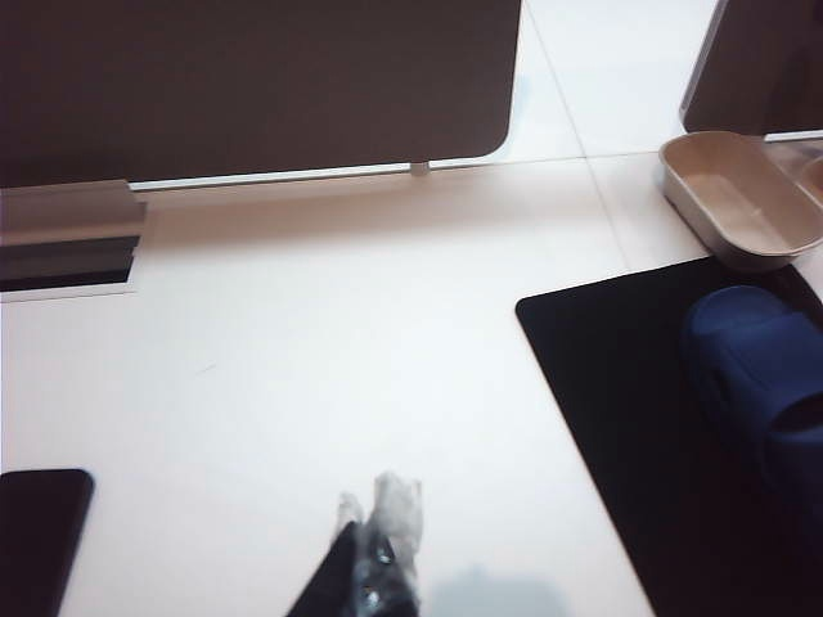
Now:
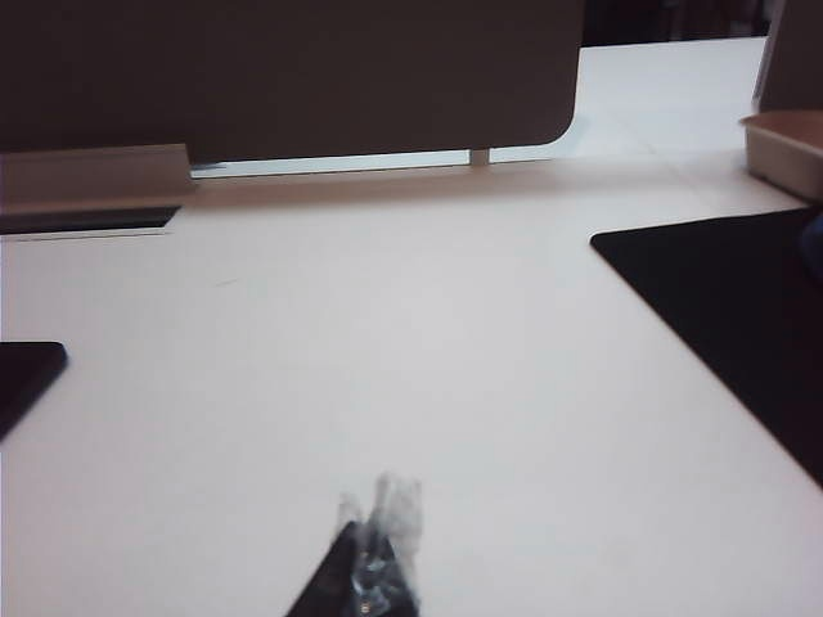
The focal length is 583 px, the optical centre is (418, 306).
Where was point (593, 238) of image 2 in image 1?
[518, 304]
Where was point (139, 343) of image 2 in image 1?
[144, 455]
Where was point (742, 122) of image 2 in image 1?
[663, 155]
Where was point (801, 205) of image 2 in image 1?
[702, 254]
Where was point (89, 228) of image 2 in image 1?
[54, 279]
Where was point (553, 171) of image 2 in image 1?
[489, 186]
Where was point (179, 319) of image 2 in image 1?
[171, 421]
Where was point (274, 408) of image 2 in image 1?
[267, 531]
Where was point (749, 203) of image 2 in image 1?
[656, 247]
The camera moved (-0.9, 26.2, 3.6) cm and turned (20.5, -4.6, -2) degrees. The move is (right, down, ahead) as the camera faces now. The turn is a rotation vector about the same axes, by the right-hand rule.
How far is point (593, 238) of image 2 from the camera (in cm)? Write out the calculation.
Same point in image 1: (518, 304)
Lens distortion: small
With the camera's turn undone = (518, 304) rotated by (-20.5, 4.6, 2) degrees = (572, 529)
Shift in y = 529 - 238 = 291 px
Pixels from centre = 529 - 306 = 223 px
Depth = (focal length × move down - pixels from centre × move ahead) / shift = (583 × 26.2 - 223 × 3.6) / 291 = (15274.6 - 802.8) / 291 = 14471.8 / 291 = 49.7 cm
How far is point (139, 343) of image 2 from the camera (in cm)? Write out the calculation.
Same point in image 1: (144, 455)
Lens distortion: small
With the camera's turn undone = (144, 455) rotated by (-20.5, 4.6, 2) degrees = (149, 689)
Shift in y = 689 - 343 = 346 px
Pixels from centre = 689 - 306 = 383 px
Depth = (focal length × move down - pixels from centre × move ahead) / shift = (583 × 26.2 - 383 × 3.6) / 346 = (15274.6 - 1378.8) / 346 = 13895.8 / 346 = 40.2 cm
